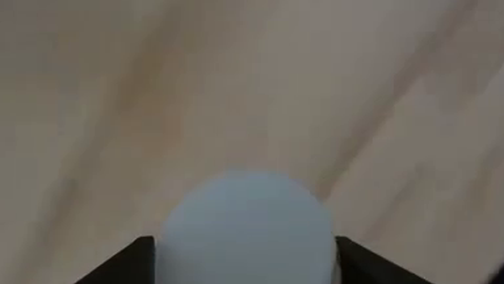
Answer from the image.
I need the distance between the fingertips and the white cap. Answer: roughly 13 mm
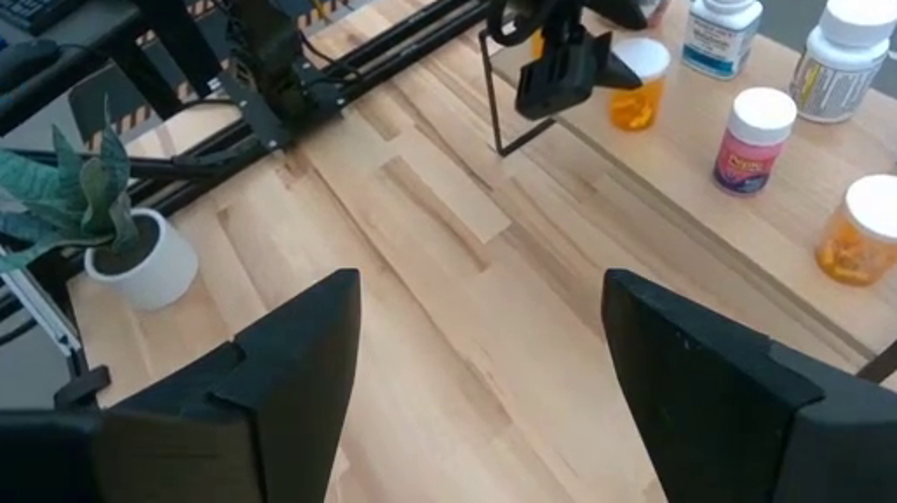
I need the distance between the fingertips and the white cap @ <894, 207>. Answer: roughly 338 mm
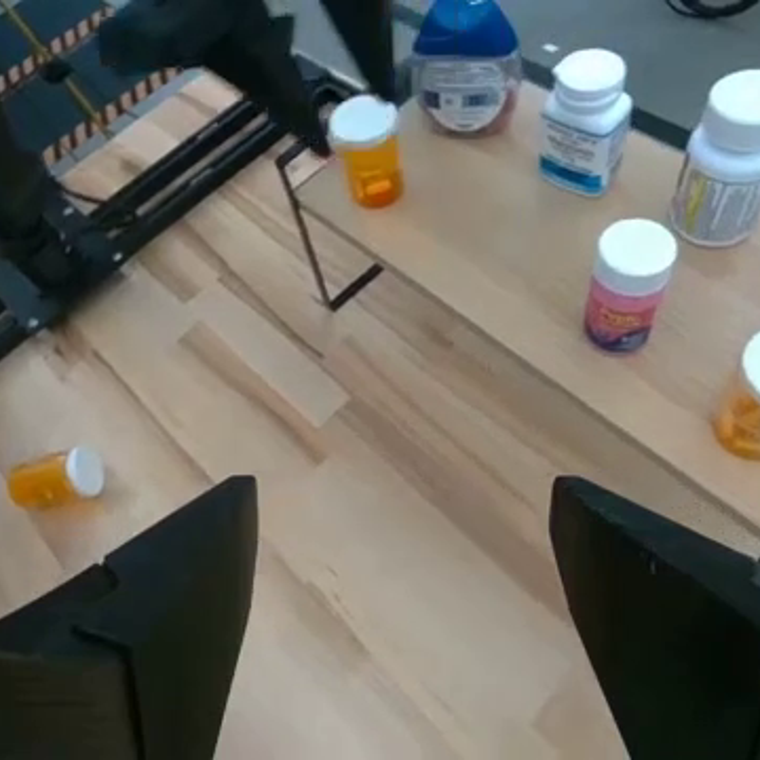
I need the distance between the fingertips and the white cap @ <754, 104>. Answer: roughly 350 mm
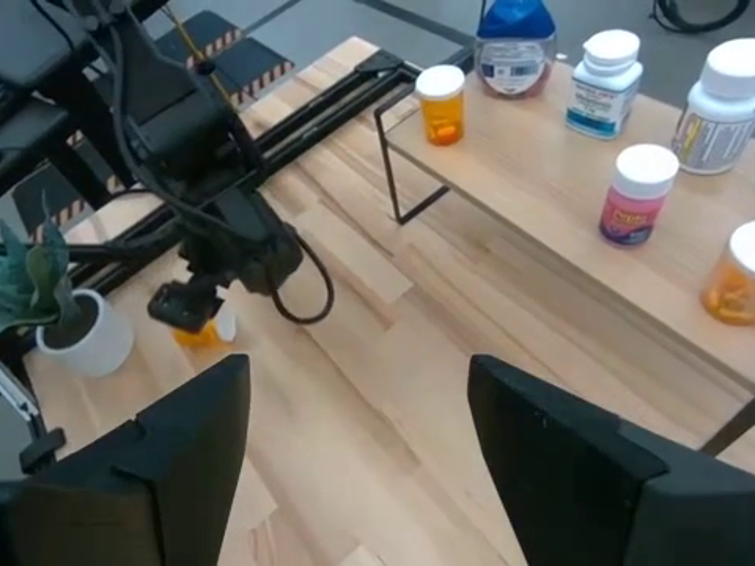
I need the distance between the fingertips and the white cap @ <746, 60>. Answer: roughly 417 mm
